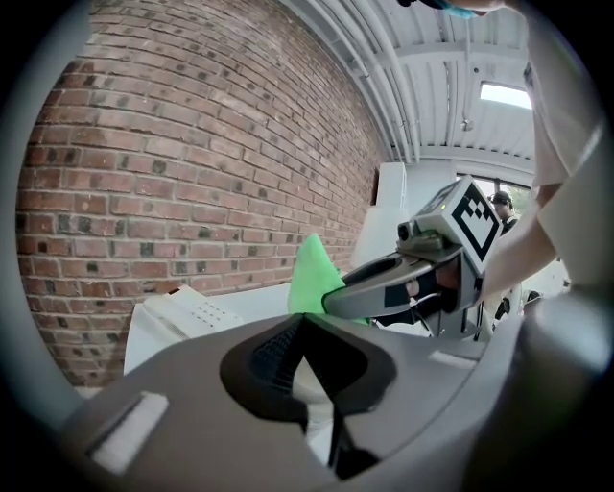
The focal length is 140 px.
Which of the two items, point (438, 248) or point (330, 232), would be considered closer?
point (438, 248)

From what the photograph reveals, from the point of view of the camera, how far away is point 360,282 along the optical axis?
127 millimetres

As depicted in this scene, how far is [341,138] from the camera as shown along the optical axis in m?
0.899

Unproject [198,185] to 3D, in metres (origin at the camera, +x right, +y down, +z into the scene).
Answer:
(-0.326, -0.175, 0.374)

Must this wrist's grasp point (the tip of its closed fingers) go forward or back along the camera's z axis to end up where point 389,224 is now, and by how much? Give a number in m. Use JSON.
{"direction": "forward", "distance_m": 0.230}

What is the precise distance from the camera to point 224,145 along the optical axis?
0.401 metres

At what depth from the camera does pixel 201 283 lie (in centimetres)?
43.1

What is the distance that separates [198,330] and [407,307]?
1.123 feet

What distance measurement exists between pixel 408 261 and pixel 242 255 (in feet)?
1.760

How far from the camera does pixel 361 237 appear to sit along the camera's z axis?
1.240 ft

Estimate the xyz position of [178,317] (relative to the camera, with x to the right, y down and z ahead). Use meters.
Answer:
(-0.251, 0.152, 0.219)

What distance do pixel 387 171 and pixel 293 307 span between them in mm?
1824

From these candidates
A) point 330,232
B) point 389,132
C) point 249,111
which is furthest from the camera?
point 389,132

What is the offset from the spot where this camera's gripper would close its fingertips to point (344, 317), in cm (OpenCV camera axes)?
(3.0, 1.6, 1.2)

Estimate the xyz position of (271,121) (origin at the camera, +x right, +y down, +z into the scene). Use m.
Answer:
(-0.137, -0.511, 0.499)

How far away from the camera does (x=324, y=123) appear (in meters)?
0.744

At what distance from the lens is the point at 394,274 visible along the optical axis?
0.111 metres

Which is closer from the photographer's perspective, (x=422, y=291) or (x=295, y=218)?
(x=422, y=291)

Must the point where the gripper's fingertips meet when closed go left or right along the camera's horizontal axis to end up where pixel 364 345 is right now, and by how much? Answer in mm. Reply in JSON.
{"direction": "right", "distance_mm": 22}

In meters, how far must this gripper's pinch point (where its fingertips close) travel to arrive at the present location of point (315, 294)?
0.030

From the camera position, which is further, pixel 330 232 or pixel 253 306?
pixel 330 232

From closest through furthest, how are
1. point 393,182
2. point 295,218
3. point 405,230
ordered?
point 405,230 → point 295,218 → point 393,182

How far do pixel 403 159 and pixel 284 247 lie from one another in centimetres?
288.5

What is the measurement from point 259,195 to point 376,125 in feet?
6.505

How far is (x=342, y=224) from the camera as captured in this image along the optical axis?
1115mm

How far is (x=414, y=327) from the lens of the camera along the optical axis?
0.458 meters

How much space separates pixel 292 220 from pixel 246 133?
427 millimetres
